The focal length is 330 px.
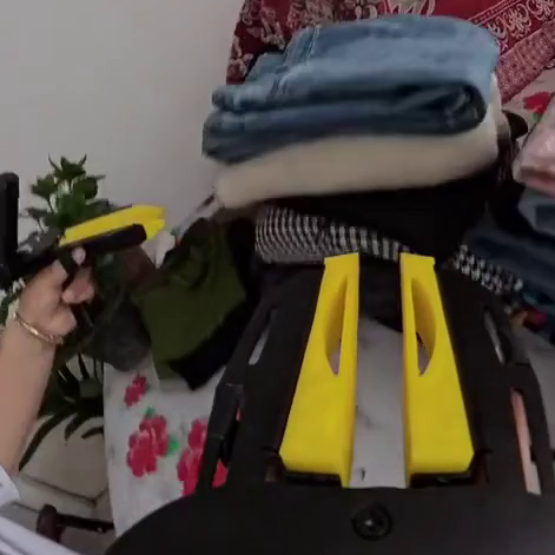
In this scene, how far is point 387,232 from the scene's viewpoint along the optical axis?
436 mm

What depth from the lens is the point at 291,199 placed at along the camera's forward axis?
1.789 feet

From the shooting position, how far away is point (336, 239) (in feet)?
1.651

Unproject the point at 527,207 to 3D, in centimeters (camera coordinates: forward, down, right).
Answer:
(24.6, -6.7, 23.2)

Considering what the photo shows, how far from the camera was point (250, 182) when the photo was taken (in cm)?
51.1

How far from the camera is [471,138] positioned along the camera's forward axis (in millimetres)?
317

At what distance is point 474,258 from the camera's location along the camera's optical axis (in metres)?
0.394

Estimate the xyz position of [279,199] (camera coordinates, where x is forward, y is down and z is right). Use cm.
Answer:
(56.9, -13.4, 0.1)

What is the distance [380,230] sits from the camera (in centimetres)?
44.3

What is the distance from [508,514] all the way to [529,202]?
307 mm

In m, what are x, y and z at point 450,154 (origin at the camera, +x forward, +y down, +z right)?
(0.343, -0.150, 0.203)

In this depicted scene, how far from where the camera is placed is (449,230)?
1.231 feet

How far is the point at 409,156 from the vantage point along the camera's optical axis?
0.372m
